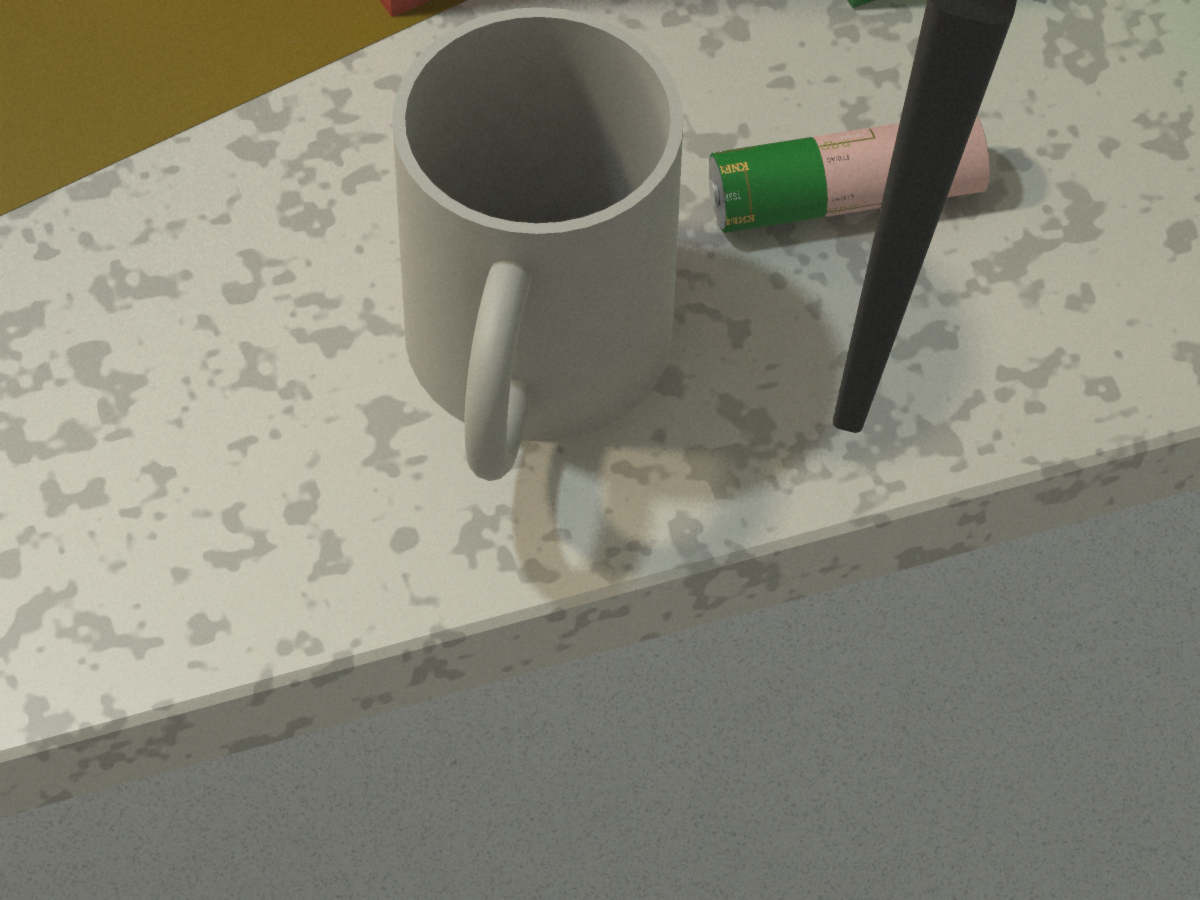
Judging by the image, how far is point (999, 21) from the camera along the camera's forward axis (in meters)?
0.545

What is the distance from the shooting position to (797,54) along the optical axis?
0.931m

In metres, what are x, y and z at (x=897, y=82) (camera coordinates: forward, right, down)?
(0.926, 0.080, -0.098)

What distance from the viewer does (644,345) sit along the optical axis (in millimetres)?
847

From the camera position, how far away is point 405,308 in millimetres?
857

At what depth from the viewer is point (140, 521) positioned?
33.29 inches

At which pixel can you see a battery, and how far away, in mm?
[820,176], 884 mm

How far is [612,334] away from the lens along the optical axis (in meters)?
0.832

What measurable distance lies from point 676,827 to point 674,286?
0.964m

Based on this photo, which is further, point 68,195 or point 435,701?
point 435,701

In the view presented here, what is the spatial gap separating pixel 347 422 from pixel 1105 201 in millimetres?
208

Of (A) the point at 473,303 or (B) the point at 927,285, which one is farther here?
(B) the point at 927,285

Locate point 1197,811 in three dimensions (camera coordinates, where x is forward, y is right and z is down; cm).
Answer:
(180.2, 31.1, 18.8)

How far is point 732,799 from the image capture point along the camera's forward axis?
5.912ft

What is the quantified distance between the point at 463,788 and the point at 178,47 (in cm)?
92.0

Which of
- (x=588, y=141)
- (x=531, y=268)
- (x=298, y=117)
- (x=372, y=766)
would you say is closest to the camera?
(x=531, y=268)

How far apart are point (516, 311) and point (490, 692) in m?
1.057

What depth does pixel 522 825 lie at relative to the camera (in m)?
1.792
